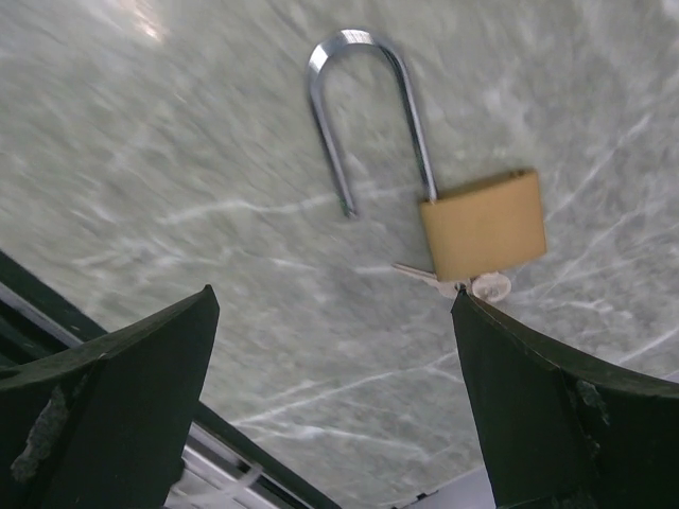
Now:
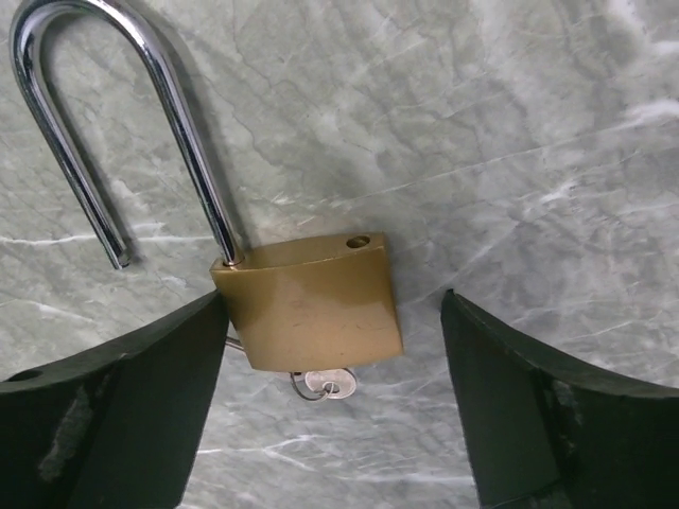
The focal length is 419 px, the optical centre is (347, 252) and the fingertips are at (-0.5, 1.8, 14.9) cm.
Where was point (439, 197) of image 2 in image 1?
[563, 138]
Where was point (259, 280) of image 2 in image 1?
[455, 206]
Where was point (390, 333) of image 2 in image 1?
[539, 237]
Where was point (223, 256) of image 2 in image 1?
[425, 196]
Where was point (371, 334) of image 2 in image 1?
[527, 239]
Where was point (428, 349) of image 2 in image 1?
[554, 256]
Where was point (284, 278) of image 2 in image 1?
[470, 205]
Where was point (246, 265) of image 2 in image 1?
[443, 199]
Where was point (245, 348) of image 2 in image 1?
[431, 269]
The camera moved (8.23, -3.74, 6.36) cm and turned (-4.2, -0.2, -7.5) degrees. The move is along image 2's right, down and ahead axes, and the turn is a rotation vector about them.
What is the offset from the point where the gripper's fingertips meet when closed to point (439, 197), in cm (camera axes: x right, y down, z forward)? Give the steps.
In image 1: (563, 138)
Lens distortion: small
Without the rotation = (563, 138) rotated by (4.2, 0.2, 7.5) degrees = (585, 134)
Parallax in x = 585 - 439 = 146 px
Pixels from centre = 585 - 347 = 238 px
Depth = (focal length * move right - pixels from centre * move ahead) / parallax = (419 * 8.23 - 238 * 6.36) / 146 = (3448.37 - 1513.68) / 146 = 1934.69 / 146 = 13.3 cm
Right of the camera = (x - centre x) * depth / focal length = (439 - 347) * 13.3 / 419 = 2.9 cm
Down from the camera = (y - centre y) * depth / focal length = (197 - 252) * 13.3 / 419 = -1.7 cm
From the fingertips = (right, down, depth) - fingertips = (2.9, -1.7, 13.3) - (-0.5, 1.8, 14.9) = (3.4, -3.5, -1.6) cm
Between the fingers? no
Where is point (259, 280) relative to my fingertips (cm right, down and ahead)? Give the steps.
In image 1: (455, 206)
Lens distortion: small
Without the rotation = (455, 206) rotated by (4.2, 0.2, 7.5) degrees = (465, 189)
Parallax in x = 465 - 259 = 206 px
Pixels from centre = 465 - 347 = 118 px
Depth = (focal length * move right - pixels from centre * move ahead) / parallax = (419 * 8.23 - 118 * 6.36) / 206 = (3448.37 - 750.48) / 206 = 2697.89 / 206 = 13.1 cm
Right of the camera = (x - centre x) * depth / focal length = (259 - 347) * 13.1 / 419 = -2.8 cm
Down from the camera = (y - centre y) * depth / focal length = (280 - 252) * 13.1 / 419 = 0.9 cm
From the fingertips = (right, down, depth) - fingertips = (-2.8, 0.9, 13.1) - (-0.5, 1.8, 14.9) = (-2.3, -0.9, -1.8) cm
Between the fingers? no
